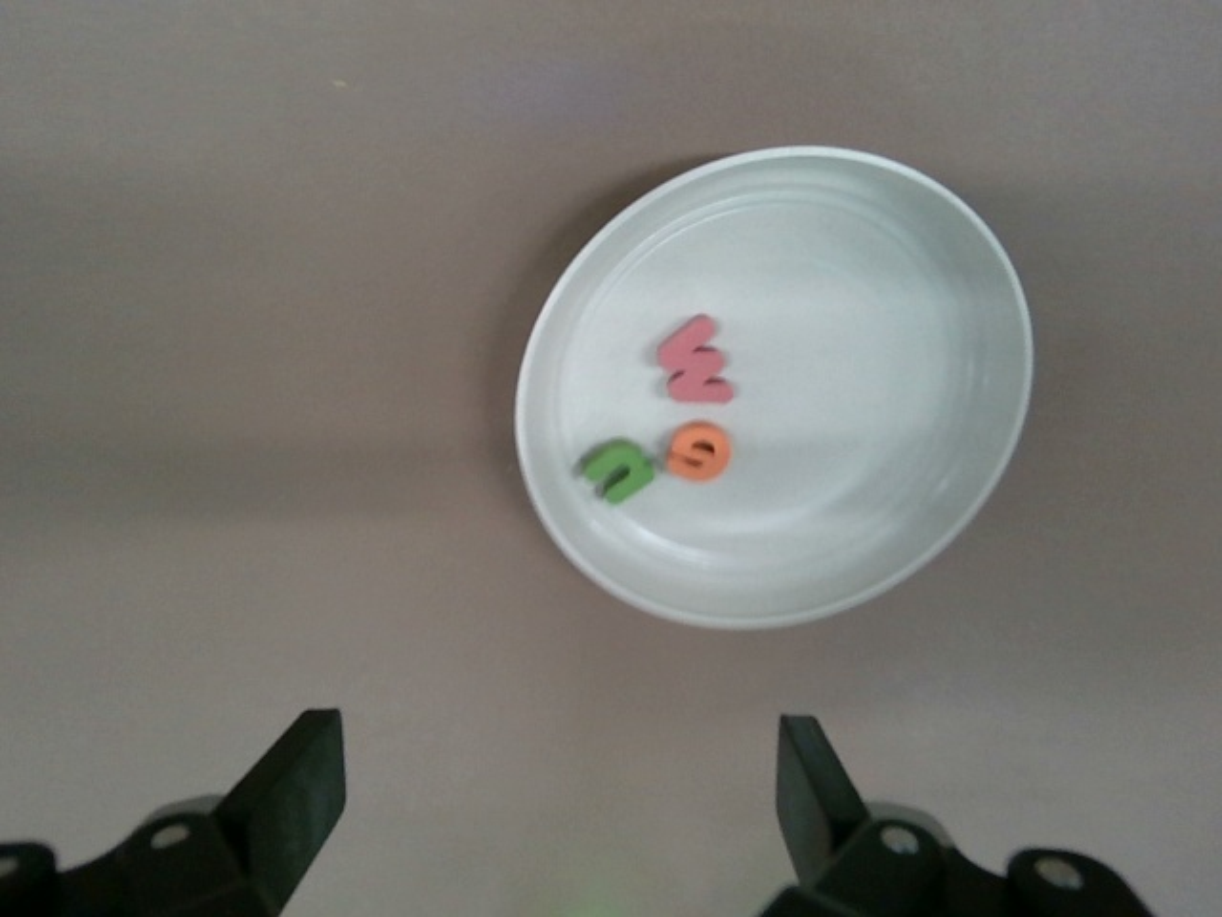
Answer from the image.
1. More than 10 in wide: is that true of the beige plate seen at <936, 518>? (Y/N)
N
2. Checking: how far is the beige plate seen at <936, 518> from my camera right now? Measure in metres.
around 0.319 m
